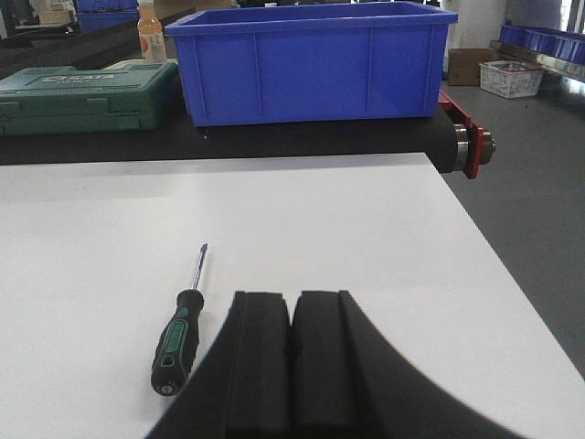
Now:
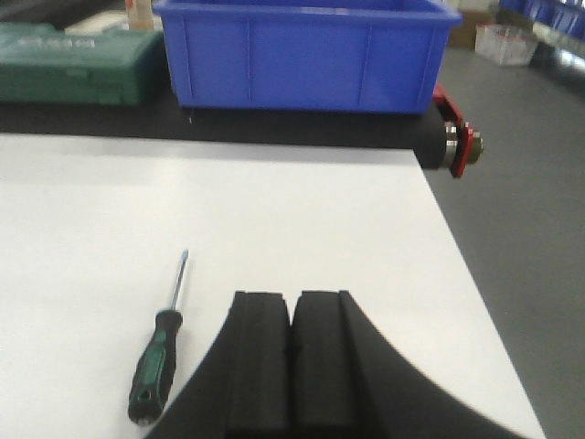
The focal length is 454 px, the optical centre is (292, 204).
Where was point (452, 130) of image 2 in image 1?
[462, 131]
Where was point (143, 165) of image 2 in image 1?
[161, 179]
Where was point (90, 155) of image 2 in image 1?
[111, 174]
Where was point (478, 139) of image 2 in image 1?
[489, 138]
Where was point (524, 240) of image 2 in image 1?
[551, 259]
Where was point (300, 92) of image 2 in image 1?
[309, 105]
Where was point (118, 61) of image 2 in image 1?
[135, 87]
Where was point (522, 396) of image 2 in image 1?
[560, 355]
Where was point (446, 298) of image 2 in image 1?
[470, 274]
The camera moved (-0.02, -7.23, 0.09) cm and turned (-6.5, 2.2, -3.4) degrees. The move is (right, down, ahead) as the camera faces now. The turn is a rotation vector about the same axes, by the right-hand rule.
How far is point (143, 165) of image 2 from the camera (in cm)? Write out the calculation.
In image 1: (161, 179)
Lens distortion: small
With the camera's turn undone = (161, 179) rotated by (6.5, -2.2, 3.4) degrees = (143, 118)
Disparity in y = 118 - 165 = -47 px
Pixels from centre = 118 - 204 = -86 px
Depth = (focal length * move down - pixels from centre * move ahead) / disparity = (454 * (-7.23) - (-86) * 0.09) / (-47) = (-3282.42 - (-7.74)) / (-47) = -3274.68 / (-47) = 69.7 cm
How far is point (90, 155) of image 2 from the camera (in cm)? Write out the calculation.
In image 1: (111, 174)
Lens distortion: small
With the camera's turn undone = (111, 174) rotated by (6.5, -2.2, 3.4) degrees = (91, 109)
Disparity in y = 109 - 155 = -46 px
Pixels from centre = 109 - 204 = -95 px
Depth = (focal length * move down - pixels from centre * move ahead) / disparity = (454 * (-7.23) - (-95) * 0.09) / (-46) = (-3282.42 - (-8.55)) / (-46) = -3273.87 / (-46) = 71.2 cm
